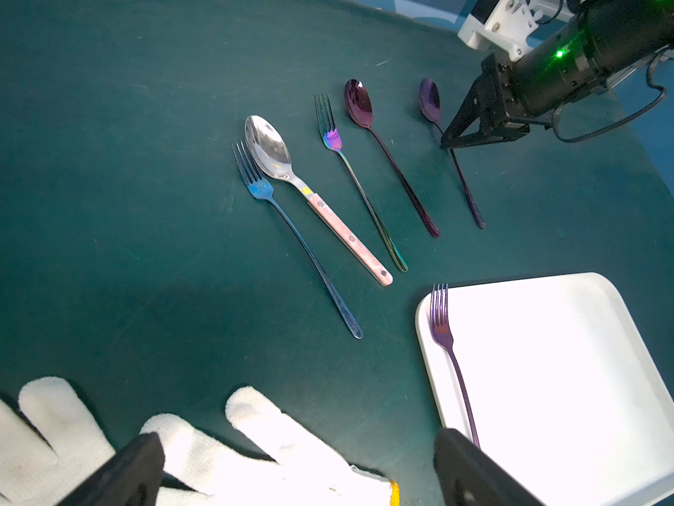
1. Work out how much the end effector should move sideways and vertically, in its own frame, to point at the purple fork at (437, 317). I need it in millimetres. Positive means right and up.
(137, -78)
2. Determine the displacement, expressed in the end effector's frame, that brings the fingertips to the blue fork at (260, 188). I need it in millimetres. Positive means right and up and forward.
(-38, 28, 222)
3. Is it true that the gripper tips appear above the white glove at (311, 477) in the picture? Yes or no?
Yes.
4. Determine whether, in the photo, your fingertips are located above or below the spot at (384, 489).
Above.
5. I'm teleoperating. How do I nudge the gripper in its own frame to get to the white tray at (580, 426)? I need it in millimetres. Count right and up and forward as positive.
(290, -177, 128)
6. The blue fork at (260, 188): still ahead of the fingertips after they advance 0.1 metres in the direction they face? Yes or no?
Yes.
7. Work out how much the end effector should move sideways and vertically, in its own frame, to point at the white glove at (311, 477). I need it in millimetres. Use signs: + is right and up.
(9, -133)
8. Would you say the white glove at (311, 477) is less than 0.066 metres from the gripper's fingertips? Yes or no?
No.
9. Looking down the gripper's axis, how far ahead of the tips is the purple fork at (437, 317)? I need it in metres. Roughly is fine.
0.17
